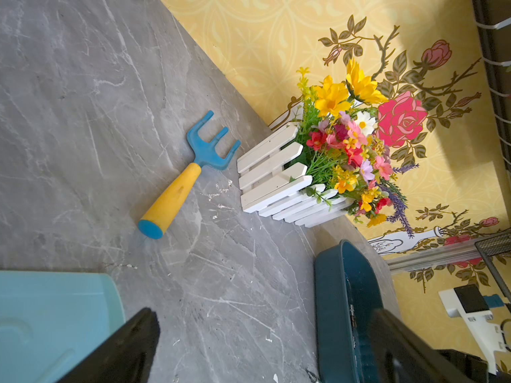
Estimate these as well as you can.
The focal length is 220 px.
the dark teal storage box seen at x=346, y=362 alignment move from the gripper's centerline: Right 0.117 m, down 0.239 m.
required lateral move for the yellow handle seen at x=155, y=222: Left.
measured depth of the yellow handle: 0.210 m.
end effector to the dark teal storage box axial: 0.112 m.
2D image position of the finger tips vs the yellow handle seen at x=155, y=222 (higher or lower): Lower.
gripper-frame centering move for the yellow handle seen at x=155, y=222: Left 0.099 m, down 0.028 m.
